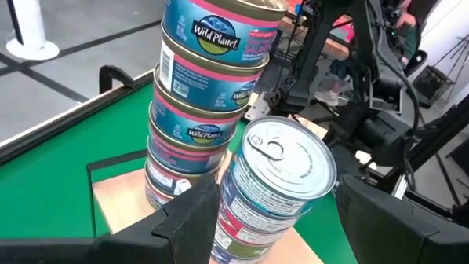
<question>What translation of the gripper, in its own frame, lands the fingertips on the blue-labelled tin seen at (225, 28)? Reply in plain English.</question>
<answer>The gripper-frame move from the fingertips to the blue-labelled tin seen at (225, 28) is 28 mm to the left, 69 mm up and 74 mm forward.</answer>
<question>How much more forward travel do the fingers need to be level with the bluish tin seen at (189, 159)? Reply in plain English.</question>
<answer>Looking down the gripper's axis, the fingertips are behind the bluish tin seen at (189, 159) by 120 mm.</answer>
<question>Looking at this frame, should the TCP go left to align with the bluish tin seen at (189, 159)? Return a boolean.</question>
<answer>True</answer>
